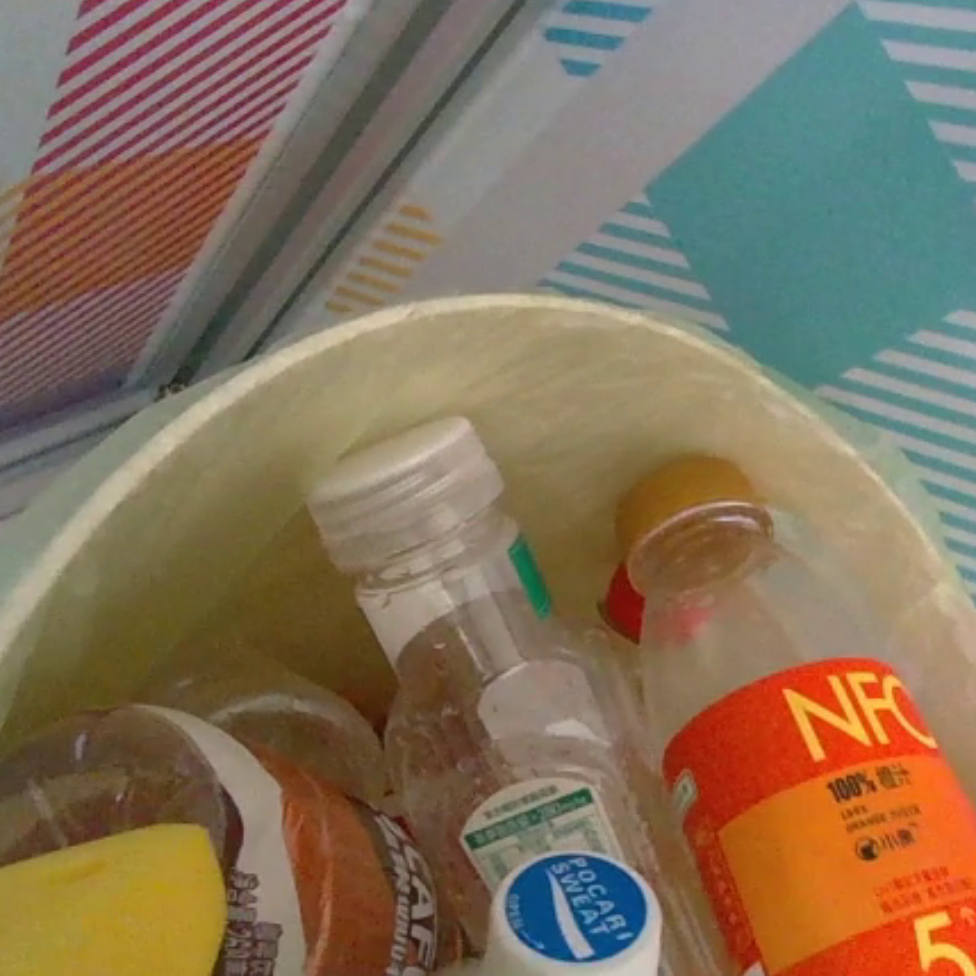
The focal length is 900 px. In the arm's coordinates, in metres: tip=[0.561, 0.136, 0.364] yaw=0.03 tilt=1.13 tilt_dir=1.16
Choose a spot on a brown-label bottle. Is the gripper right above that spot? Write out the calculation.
Brown-label bottle: pixel (242, 849)
Going straight down, the gripper lands at: (318, 923)
Offset right in the image ~ -0.017 m
Offset up in the image ~ 0.009 m
Image right, in the arm's axes = (cos(yaw), sin(yaw)) = (cos(0.03), sin(0.03)) = (1.000, 0.030)
Image up, in the arm's axes = (-sin(yaw), cos(yaw)) = (-0.030, 1.000)
Move = offset right * image right + offset up * image up = -0.017 * (1.000, 0.030) + 0.009 * (-0.030, 1.000) = (-0.017, 0.008) m
Target = tip + move = (0.561, 0.136) + (-0.017, 0.008) = (0.544, 0.144) m
Length of the move = sqrt((-0.017)**2 + 0.008**2) = 0.019 m
Lined up (within 0.02 m)? 0.019 < 0.02, so yes
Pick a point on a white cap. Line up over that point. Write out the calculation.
White cap: pixel (408, 490)
Going straight down, the gripper lands at: (318, 923)
Offset right in the image ~ 0.008 m
Offset up in the image ~ 0.084 m
Image right, in the arm's axes = (cos(yaw), sin(yaw)) = (cos(0.03), sin(0.03)) = (1.000, 0.030)
Image up, in the arm's axes = (-sin(yaw), cos(yaw)) = (-0.030, 1.000)
Move = offset right * image right + offset up * image up = 0.008 * (1.000, 0.030) + 0.084 * (-0.030, 1.000) = (0.005, 0.084) m
Target = tip + move = (0.561, 0.136) + (0.005, 0.084) = (0.566, 0.220) m
Length of the move = sqrt(0.005**2 + 0.084**2) = 0.084 m
Lined up already (within 0.02 m)? 0.084 >= 0.02, so no
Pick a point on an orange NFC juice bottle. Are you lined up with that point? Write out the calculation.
Orange NFC juice bottle: pixel (845, 872)
Going straight down, the gripper lands at: (318, 923)
Offset right in the image ~ 0.076 m
Offset up in the image ~ 0.010 m
Image right, in the arm's axes = (cos(yaw), sin(yaw)) = (cos(0.03), sin(0.03)) = (1.000, 0.030)
Image up, in the arm's axes = (-sin(yaw), cos(yaw)) = (-0.030, 1.000)
Move = offset right * image right + offset up * image up = 0.076 * (1.000, 0.030) + 0.010 * (-0.030, 1.000) = (0.076, 0.012) m
Target = tip + move = (0.561, 0.136) + (0.076, 0.012) = (0.637, 0.148) m
Length of the move = sqrt(0.076**2 + 0.012**2) = 0.077 m
Lined up (within 0.02 m)? 0.077 >= 0.02, so no
